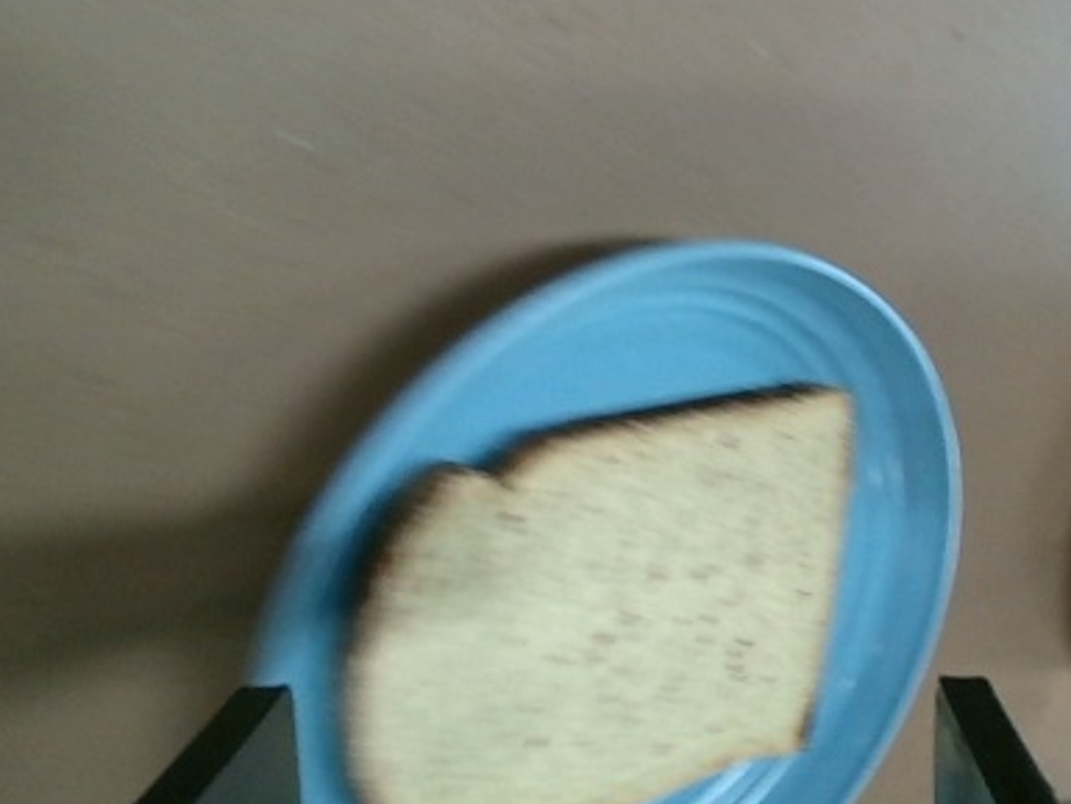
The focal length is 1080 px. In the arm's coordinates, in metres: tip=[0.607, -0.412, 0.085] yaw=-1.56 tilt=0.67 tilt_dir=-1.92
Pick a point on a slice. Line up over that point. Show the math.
Slice: at (591, 627)
Going straight down, the gripper lands at: (413, 505)
Error right in the image ≈ 0.039 m
Error up in the image ≈ -0.043 m
Image right, in the arm's axes = (cos(yaw), sin(yaw)) = (cos(-1.56), sin(-1.56)) = (0.011, -1.000)
Image up, in the arm's axes = (-sin(yaw), cos(yaw)) = (1.000, 0.011)
Move = error right * image right + error up * image up = 0.039 * (0.011, -1.000) + (-0.043) * (1.000, 0.011) = (-0.043, -0.039) m
Target = tip + move = (0.607, -0.412) + (-0.043, -0.039) = (0.564, -0.451) m
Length of the move = sqrt((-0.043)^2 + (-0.039)^2) = 0.058 m
Lined up before the move (within 0.02 m)? 0.058 >= 0.02, so no
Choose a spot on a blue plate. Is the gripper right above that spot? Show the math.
Blue plate: at (716, 315)
Going straight down, the gripper lands at: (413, 505)
Error right in the image ≈ 0.083 m
Error up in the image ≈ 0.023 m
Image right, in the arm's axes = (cos(yaw), sin(yaw)) = (cos(-1.56), sin(-1.56)) = (0.011, -1.000)
Image up, in the arm's axes = (-sin(yaw), cos(yaw)) = (1.000, 0.011)
Move = error right * image right + error up * image up = 0.083 * (0.011, -1.000) + 0.023 * (1.000, 0.011) = (0.024, -0.083) m
Target = tip + move = (0.607, -0.412) + (0.024, -0.083) = (0.631, -0.495) m
Length of the move = sqrt(0.024^2 + (-0.083)^2) = 0.086 m
Lined up (within 0.02 m)? 0.086 >= 0.02, so no
